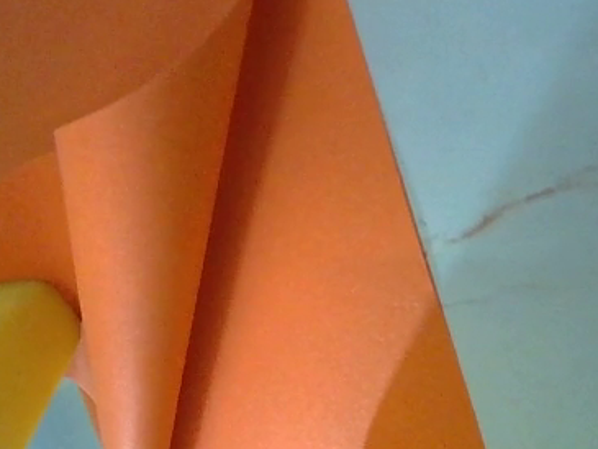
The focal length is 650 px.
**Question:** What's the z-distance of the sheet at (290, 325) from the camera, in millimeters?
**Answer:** Looks like 84 millimeters.

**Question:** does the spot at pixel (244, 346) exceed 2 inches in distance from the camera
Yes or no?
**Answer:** Yes

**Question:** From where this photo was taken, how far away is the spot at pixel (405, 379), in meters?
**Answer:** It's 0.074 meters away.

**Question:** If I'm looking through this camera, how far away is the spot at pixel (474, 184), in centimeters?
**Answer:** Its depth is about 6.1 centimeters.

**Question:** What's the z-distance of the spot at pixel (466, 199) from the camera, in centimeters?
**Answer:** The depth is 6.3 centimeters.

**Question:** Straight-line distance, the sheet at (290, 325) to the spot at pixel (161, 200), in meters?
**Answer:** Straight line: 0.023 meters.

